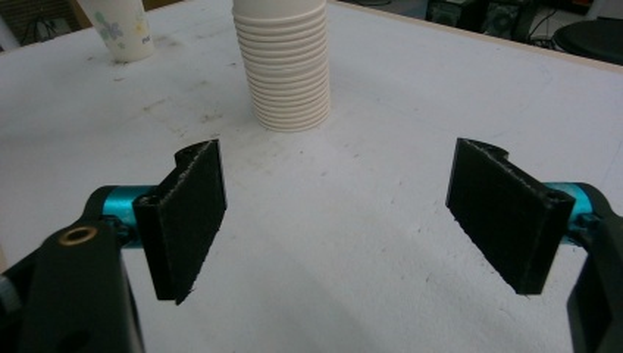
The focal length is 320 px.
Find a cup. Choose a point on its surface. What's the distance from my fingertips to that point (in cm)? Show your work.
Where the fingertips would meet: pixel (336, 194), depth ≈ 11.2 cm
Cup: pixel (118, 18), depth ≈ 37.9 cm
Ahead = object depth − fingertip depth = 37.9 − 11.2 = 26.7 cm
Right of the fingertips ≈ -23.9 cm
Down from the fingertips ≈ -19.5 cm
Total distance = √(ahead² + right² + down²) = √(26.7² + (-23.9)² + (-19.5)²) = 40.8 cm
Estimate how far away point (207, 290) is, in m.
0.18
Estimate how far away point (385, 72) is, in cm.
35.3
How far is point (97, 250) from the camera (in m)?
0.06
